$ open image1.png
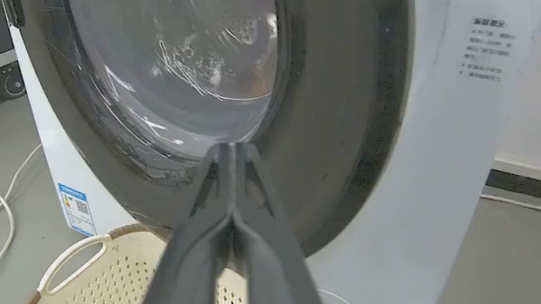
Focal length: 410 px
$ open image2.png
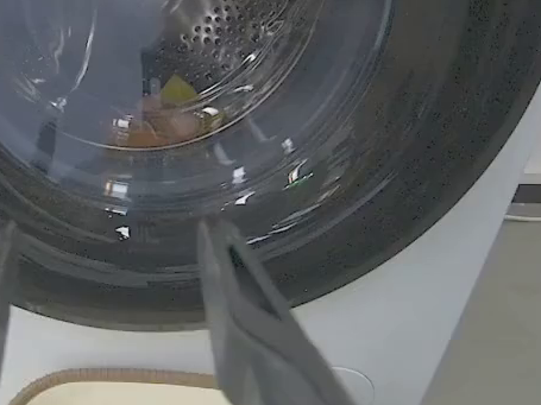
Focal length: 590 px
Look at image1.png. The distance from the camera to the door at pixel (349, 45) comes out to 24.3 cm.
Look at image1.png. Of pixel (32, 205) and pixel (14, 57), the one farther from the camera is pixel (14, 57).
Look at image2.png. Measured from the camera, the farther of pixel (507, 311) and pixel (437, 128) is pixel (507, 311).
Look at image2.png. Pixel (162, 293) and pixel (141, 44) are 19.7 cm apart.
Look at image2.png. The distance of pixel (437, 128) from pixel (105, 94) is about 24.2 cm.
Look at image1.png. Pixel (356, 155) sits 27.0 cm from the camera.
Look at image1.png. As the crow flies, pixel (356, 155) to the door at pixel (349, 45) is 7.1 cm.
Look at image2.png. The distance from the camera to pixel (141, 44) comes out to 43.2 cm.
